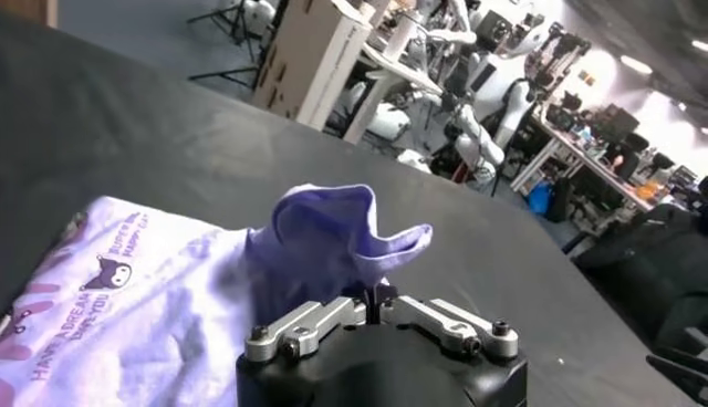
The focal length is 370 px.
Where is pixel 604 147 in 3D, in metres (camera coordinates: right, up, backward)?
(2.583, 0.589, -3.713)

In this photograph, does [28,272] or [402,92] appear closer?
[28,272]

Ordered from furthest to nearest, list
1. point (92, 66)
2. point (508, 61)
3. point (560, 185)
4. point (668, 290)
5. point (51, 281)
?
point (560, 185) → point (508, 61) → point (668, 290) → point (92, 66) → point (51, 281)

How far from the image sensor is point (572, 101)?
4.264 m

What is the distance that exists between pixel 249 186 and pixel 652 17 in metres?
6.180

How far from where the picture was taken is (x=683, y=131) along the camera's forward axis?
14.099ft

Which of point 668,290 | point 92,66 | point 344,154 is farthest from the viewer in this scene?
point 668,290

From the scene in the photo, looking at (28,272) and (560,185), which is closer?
(28,272)

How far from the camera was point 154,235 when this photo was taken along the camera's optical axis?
0.279m

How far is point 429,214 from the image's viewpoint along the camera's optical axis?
0.578 metres

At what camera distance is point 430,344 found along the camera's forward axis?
16.1cm

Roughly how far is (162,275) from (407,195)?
407 millimetres

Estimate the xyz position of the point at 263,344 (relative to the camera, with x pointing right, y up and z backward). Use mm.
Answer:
(-37, -58, -150)

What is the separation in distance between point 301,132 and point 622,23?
240.39 inches

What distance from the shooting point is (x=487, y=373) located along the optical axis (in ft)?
0.470

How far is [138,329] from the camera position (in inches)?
8.70

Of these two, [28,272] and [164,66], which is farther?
[164,66]

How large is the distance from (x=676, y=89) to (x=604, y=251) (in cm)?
428.9

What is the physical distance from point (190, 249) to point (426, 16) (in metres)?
2.818

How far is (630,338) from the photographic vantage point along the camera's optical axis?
0.620 metres

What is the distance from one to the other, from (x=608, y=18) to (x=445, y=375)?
6479 mm

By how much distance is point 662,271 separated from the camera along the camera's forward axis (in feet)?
4.879

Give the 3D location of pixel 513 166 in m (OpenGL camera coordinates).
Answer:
(1.846, 0.443, -4.187)
